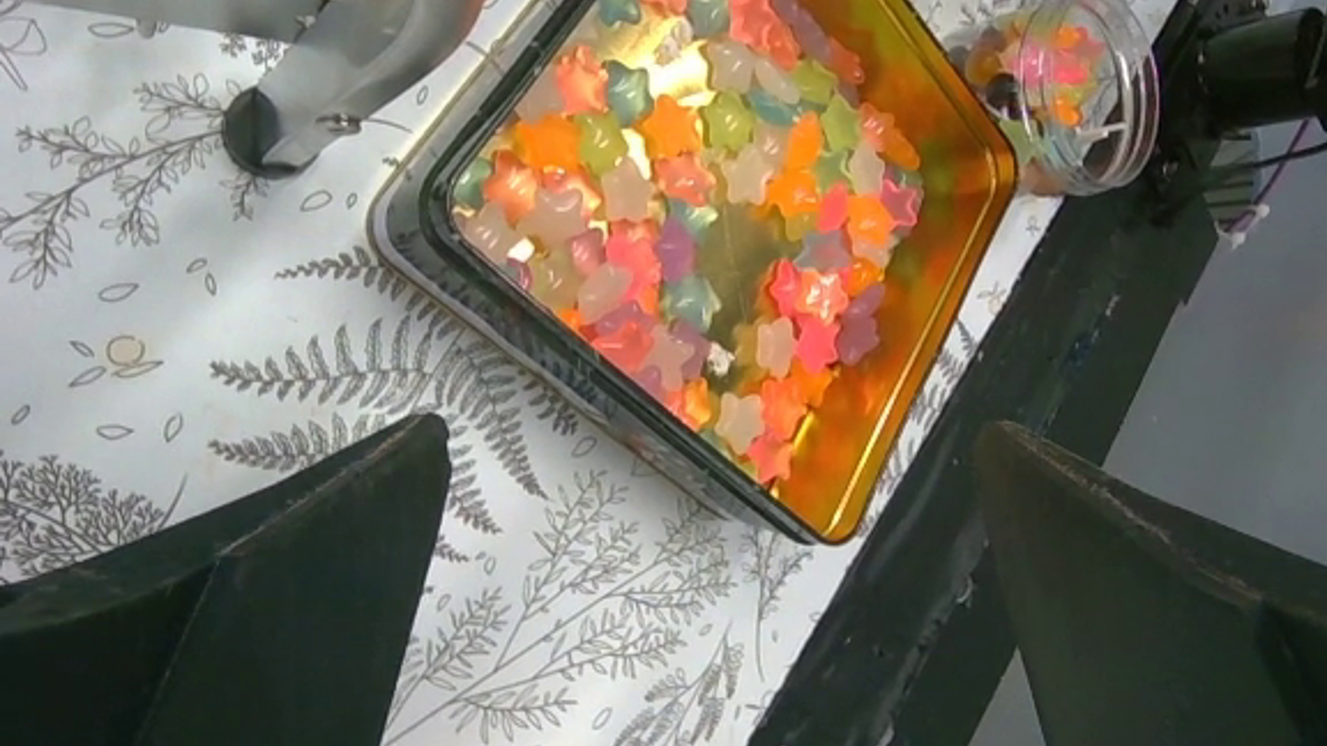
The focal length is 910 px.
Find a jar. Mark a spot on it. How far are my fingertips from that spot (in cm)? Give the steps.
Where the fingertips would meet: at (710, 440), depth ≈ 14.9 cm
Jar: at (1063, 70), depth ≈ 37.6 cm
Ahead = object depth − fingertip depth = 37.6 − 14.9 = 22.7 cm
Right of the fingertips ≈ 14.5 cm
Down from the fingertips ≈ -12.7 cm
Distance = √(ahead² + right² + down²) = √(22.7² + 14.5² + (-12.7)²) = 29.8 cm
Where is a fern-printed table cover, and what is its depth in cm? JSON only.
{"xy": [208, 323], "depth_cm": 22.6}
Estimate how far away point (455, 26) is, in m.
0.130
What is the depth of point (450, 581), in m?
0.264
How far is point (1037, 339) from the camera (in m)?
0.450
